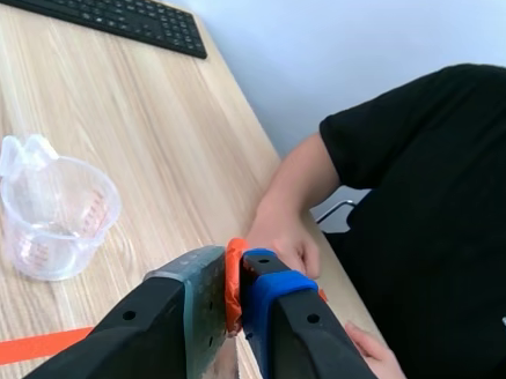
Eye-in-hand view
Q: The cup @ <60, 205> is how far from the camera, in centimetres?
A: ~43.7 centimetres
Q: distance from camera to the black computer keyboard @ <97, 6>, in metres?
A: ~0.706 metres
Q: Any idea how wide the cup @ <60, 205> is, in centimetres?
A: ~8.9 centimetres
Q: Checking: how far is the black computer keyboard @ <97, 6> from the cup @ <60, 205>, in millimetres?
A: ~444 millimetres
